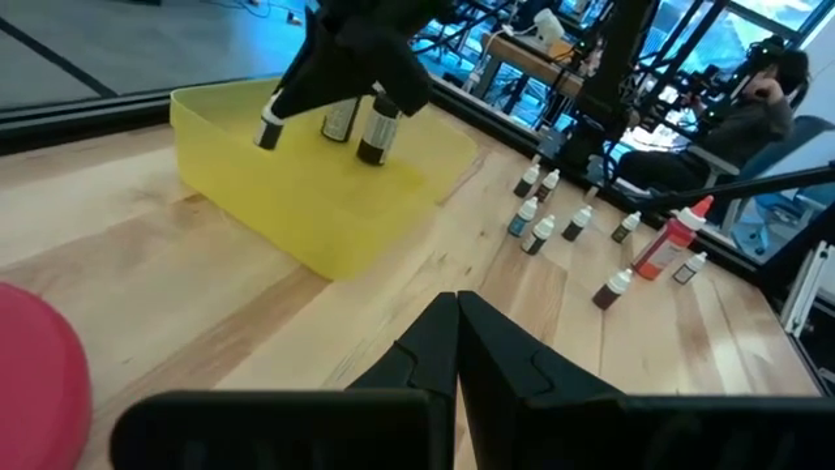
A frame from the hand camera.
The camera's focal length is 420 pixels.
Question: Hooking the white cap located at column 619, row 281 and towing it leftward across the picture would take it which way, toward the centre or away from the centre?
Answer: Toward the centre.

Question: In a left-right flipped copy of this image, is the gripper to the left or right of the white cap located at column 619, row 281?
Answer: Right.

